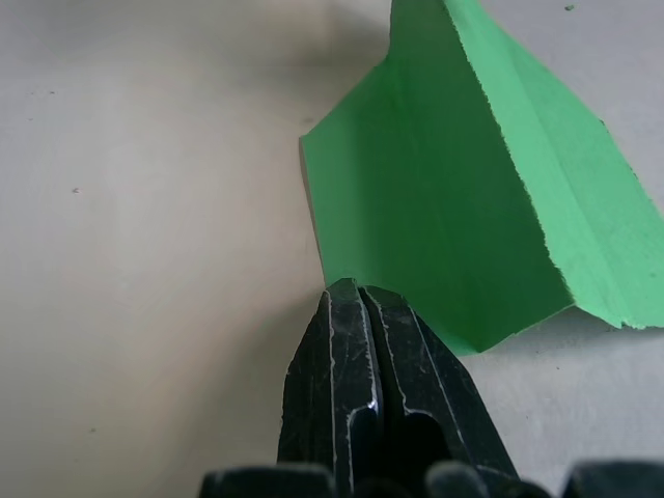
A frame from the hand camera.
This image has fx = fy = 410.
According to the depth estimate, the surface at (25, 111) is 12.1 cm from the camera.
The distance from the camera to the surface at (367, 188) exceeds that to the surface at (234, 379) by 3.1 cm.
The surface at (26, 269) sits 9.9 cm from the camera.
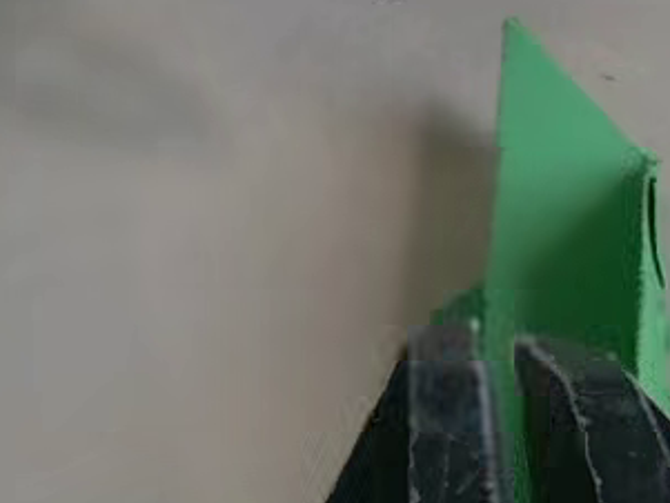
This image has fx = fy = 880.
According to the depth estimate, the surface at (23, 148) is 21.2 cm from the camera.
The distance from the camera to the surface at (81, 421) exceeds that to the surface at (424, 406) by 9.7 cm.
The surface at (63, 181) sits 20.6 cm from the camera.
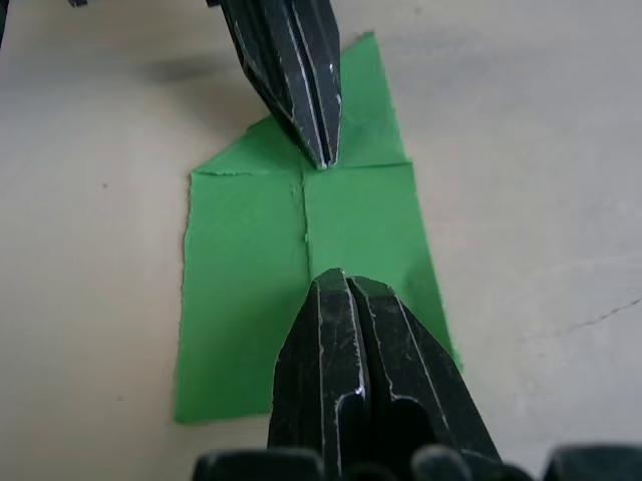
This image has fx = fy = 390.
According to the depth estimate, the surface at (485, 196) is 13.4 cm from the camera.
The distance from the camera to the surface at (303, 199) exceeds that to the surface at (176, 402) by 3.1 cm.
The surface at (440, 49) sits 17.0 cm from the camera.
